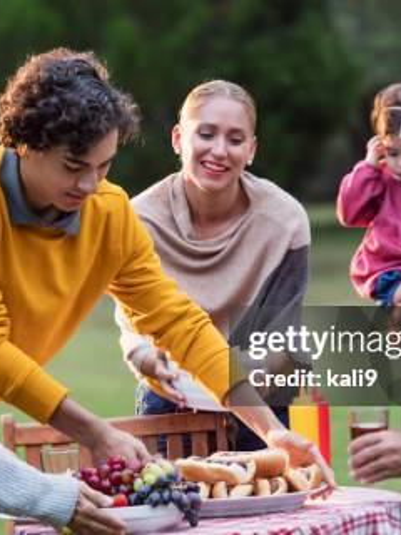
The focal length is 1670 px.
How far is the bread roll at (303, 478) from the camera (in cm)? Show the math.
Edge pixels: (286, 481), (322, 477)
Physical span ≈ 9.7 cm
Apparent span = √((322 - 286)² + (481 - 477)²) = 36 px
Depth = focal length × physical span / apparent span = 1670 × 9.7 / 36 = 450.0 cm
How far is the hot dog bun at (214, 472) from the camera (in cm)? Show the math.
Edge pixels: (173, 463), (255, 470)
Physical span ≈ 20.8 cm
Apparent span = √((255 - 173)² + (470 - 463)²) = 82 px
Depth = focal length × physical span / apparent span = 1670 × 20.8 / 82 = 423.6 cm
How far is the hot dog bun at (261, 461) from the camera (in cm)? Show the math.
Edge pixels: (209, 458), (288, 458)
Physical span ≈ 20.5 cm
Apparent span = 288 - 209 = 79 px
Depth = focal length × physical span / apparent span = 1670 × 20.5 / 79 = 433.4 cm
